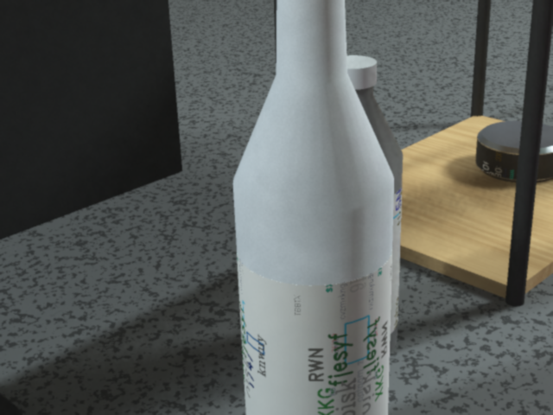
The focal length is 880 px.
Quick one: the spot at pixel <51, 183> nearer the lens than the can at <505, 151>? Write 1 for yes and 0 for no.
1
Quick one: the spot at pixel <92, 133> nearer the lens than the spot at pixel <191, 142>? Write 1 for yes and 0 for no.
1
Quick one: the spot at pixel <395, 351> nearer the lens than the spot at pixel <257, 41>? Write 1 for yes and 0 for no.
1
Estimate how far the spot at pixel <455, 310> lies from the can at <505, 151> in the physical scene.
Roughly 22.6 centimetres.
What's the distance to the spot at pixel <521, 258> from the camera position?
Looks like 63.8 centimetres.
